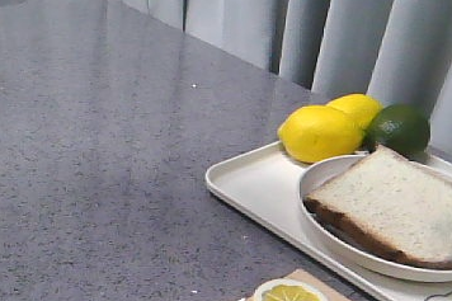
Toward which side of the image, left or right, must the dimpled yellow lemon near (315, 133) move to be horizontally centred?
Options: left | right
left

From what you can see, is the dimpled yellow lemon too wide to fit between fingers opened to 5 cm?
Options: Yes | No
Yes

